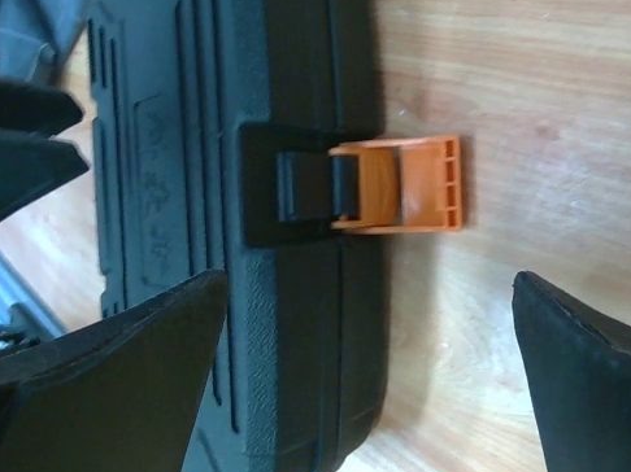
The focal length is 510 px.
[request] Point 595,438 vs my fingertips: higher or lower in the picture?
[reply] Lower.
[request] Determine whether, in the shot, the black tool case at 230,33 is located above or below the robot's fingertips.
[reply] Above.
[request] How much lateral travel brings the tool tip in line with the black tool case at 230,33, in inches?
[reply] 1.9 in left.
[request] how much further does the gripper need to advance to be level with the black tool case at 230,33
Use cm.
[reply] Approximately 7.5 cm.
